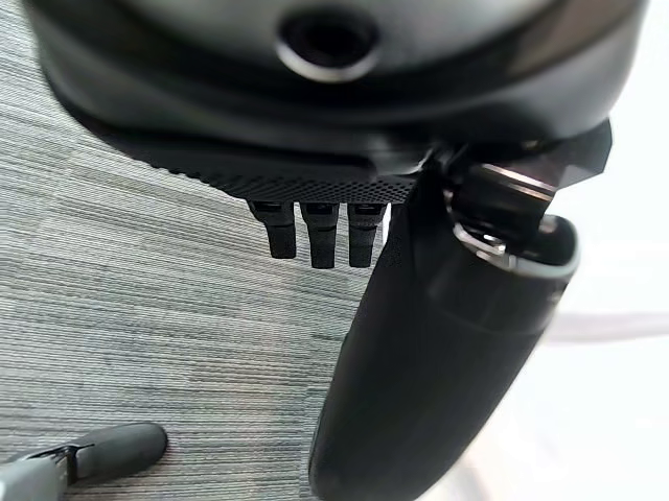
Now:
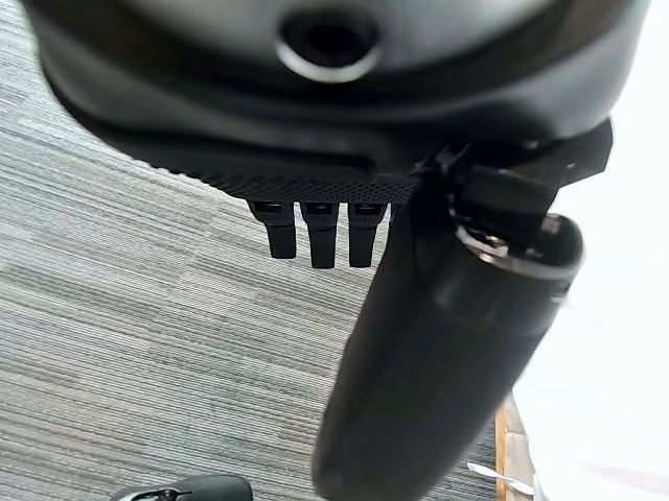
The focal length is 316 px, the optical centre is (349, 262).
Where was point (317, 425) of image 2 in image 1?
[232, 364]
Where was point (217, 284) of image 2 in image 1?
[90, 230]
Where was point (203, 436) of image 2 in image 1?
[101, 391]
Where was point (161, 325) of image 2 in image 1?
[26, 280]
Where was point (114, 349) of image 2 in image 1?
out of view
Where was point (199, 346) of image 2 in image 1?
[78, 299]
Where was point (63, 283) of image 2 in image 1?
out of view
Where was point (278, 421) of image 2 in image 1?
[187, 365]
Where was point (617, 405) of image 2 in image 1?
hidden
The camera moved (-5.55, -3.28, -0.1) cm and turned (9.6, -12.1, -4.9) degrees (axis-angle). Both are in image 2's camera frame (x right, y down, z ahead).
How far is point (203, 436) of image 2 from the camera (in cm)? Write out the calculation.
In image 1: (101, 391)
Lens distortion: small
Corrected for the turn = (101, 391) rotated by (-9.6, 12.1, 4.9) degrees = (170, 417)
Shift in x = 170 - 203 = -33 px
Pixels from centre = 170 - 349 = -179 px
Depth = (focal length * move right - pixels from centre * move ahead) / shift = (316 * (-5.55) - (-179) * (-0.1)) / (-33) = (-1753.8 - 17.9) / (-33) = -1771.7 / (-33) = 53.7 cm
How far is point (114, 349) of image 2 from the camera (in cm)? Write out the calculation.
In image 1: out of view, so can't triangulate
Estimated depth ~ 55.6 cm
